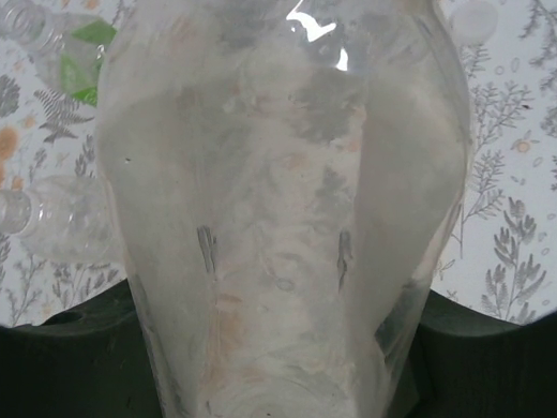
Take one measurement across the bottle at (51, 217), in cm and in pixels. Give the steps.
Physical size ~ 5.7 cm
Endpoints: (51, 177), (51, 259)
Size in the image = 259 - 177 = 82 px
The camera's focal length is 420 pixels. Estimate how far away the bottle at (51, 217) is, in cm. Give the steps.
Distance = focal length * physical size / size in the image = 420 * 5.7 / 82 = 29.2 cm
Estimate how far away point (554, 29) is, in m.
0.31
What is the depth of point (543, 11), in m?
0.32
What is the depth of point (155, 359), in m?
0.08
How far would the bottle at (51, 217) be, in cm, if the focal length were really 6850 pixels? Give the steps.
Distance = focal length * physical size / size in the image = 6850 * 5.7 / 82 = 476.2 cm
